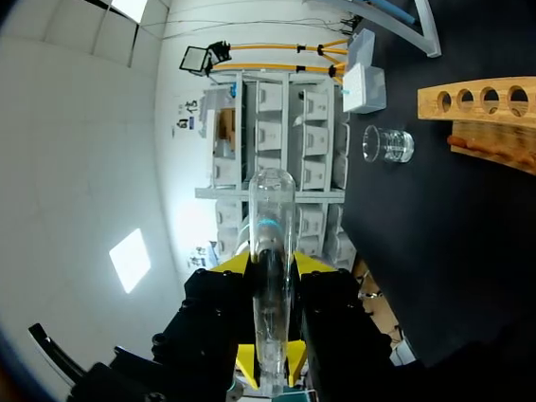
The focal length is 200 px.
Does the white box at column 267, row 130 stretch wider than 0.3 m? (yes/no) no
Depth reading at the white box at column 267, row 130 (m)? 1.75 m
